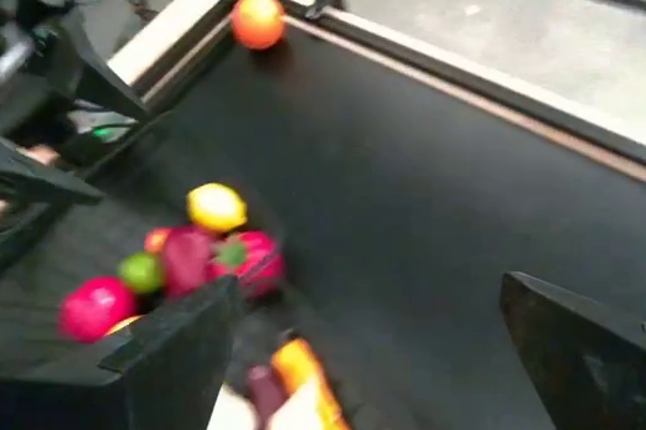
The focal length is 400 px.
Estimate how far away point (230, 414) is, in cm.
36.1
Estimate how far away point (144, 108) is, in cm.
31.3
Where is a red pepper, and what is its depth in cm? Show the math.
Pixel: (248, 258)
Edge pixels: (217, 244), (281, 277)
Size in the image = √((281 - 217)² + (277 - 244)²) = 72 px
Actual size ≈ 7.6 cm
Depth = focal length × actual size / size in the image = 400 × 7.6 / 72 = 42.2 cm
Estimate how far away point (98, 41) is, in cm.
215.8
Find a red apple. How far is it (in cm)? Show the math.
Pixel: (102, 302)
Edge pixels: (63, 331), (125, 287)
Size in the image = √((125 - 63)² + (331 - 287)²) = 76 px
Actual size ≈ 8.0 cm
Depth = focal length × actual size / size in the image = 400 × 8.0 / 76 = 42.1 cm
